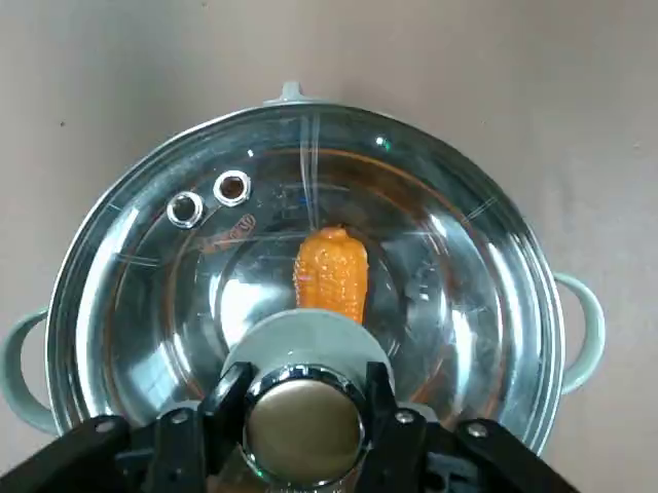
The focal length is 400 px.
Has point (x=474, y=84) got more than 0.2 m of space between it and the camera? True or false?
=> True.
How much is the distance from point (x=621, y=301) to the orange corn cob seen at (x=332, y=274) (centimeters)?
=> Measured in 3D, the distance from point (x=621, y=301) to the orange corn cob seen at (x=332, y=274) is 26.6 cm.
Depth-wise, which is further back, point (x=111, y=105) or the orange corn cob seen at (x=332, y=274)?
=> Of point (x=111, y=105) and the orange corn cob seen at (x=332, y=274), the one farther from the camera is point (x=111, y=105).
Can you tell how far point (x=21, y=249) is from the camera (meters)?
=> Relative to the camera, point (x=21, y=249) sits at a depth of 0.311 m.
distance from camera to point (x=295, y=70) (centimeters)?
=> The camera is separated from point (x=295, y=70) by 30.5 cm.
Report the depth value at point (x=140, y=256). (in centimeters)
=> Point (x=140, y=256) is at a depth of 21.5 cm.
